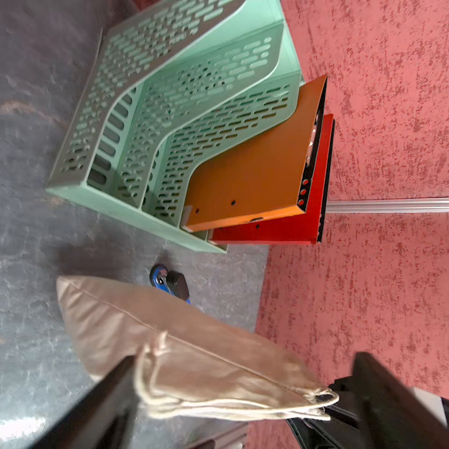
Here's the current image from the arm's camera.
Operator: To line the tool tip up with the green file rack at (x=163, y=97), do you move up or down in the image?
Robot: up
Operator: How far is the red folder at (x=279, y=229) from where the fingertips are in mm?
Robot: 326
Operator: How far is the green file rack at (x=163, y=97) laterally from where the fingertips are in mm?
Robot: left 138
Operator: Please tell me the depth of the green file rack at (x=163, y=97) as seen from the camera. Answer in mm.
Robot: 418
